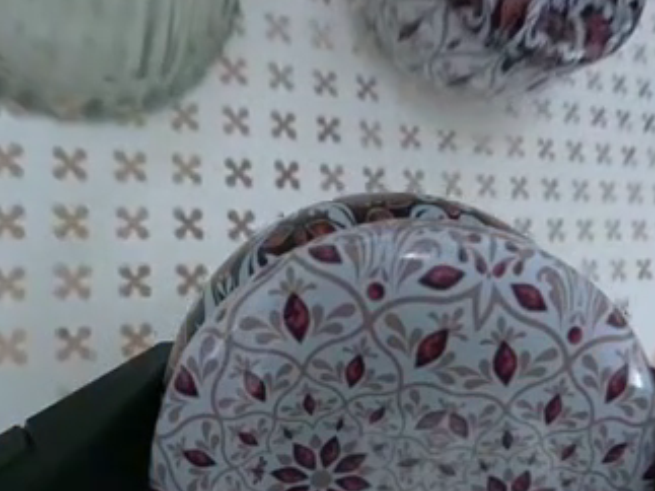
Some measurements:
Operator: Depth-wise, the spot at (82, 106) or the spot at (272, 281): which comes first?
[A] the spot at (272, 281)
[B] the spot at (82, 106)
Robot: [A] the spot at (272, 281)
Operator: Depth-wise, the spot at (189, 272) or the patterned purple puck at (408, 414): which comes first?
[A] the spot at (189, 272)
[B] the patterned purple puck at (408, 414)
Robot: [B] the patterned purple puck at (408, 414)
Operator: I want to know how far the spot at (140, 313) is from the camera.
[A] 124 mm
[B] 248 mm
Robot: [A] 124 mm
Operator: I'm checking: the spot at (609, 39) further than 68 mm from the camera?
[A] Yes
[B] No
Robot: [A] Yes
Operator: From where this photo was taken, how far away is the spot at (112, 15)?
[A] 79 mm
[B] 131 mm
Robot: [B] 131 mm
